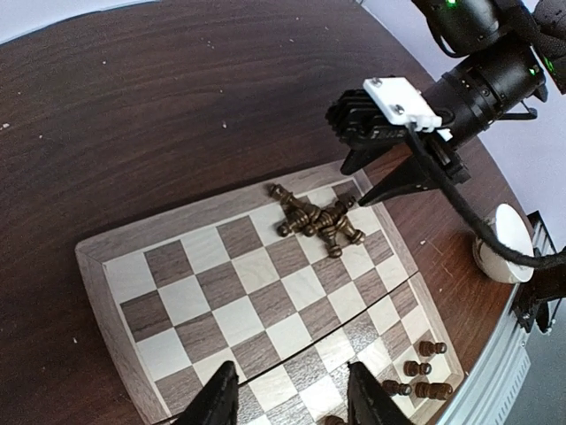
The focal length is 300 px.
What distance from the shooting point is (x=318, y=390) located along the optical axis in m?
0.211

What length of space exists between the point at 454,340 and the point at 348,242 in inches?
7.84

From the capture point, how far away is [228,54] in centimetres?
35.1

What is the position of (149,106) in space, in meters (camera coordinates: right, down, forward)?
(-0.151, -0.122, 0.278)

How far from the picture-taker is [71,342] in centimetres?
17.6

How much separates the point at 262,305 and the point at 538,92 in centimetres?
28.9

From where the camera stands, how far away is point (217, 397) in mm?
69

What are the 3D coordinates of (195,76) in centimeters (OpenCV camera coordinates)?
(-11.5, -17.2, 31.5)

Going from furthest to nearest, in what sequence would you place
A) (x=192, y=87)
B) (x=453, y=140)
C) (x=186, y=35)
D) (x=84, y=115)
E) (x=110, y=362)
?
(x=186, y=35)
(x=192, y=87)
(x=84, y=115)
(x=453, y=140)
(x=110, y=362)

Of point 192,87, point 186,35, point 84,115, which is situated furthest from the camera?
point 186,35

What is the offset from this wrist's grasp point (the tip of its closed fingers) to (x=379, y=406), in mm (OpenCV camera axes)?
(22, -6, -29)

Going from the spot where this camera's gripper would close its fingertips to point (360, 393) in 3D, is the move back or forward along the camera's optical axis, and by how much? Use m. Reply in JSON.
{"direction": "back", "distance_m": 0.019}

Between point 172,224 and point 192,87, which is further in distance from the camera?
point 192,87

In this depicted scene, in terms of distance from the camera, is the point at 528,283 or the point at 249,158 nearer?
the point at 249,158

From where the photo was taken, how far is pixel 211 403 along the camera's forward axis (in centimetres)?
6.6

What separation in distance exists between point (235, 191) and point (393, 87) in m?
0.151

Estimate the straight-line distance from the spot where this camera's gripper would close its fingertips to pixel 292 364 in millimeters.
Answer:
132

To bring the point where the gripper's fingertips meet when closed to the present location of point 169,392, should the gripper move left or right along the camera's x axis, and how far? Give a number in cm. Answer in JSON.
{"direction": "left", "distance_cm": 8.6}

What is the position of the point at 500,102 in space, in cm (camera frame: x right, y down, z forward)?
(16.3, -9.2, 18.0)

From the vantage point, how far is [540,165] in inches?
19.32

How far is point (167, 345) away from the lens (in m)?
0.185

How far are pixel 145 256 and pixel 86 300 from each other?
0.066 metres

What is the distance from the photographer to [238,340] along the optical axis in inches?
8.08

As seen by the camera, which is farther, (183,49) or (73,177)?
(183,49)

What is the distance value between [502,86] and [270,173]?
23.1 cm

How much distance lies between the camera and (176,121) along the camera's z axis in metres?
0.283

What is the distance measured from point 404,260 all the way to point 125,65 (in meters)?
0.388
